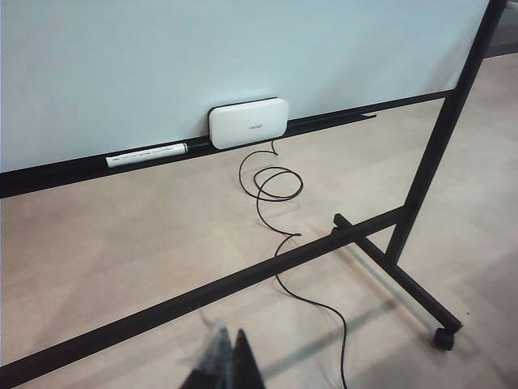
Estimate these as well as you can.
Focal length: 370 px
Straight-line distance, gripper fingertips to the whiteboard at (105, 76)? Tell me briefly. 42.2 cm in a straight line.
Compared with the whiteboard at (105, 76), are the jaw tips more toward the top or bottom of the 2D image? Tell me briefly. The jaw tips are closer to the bottom edge than the whiteboard at (105, 76).
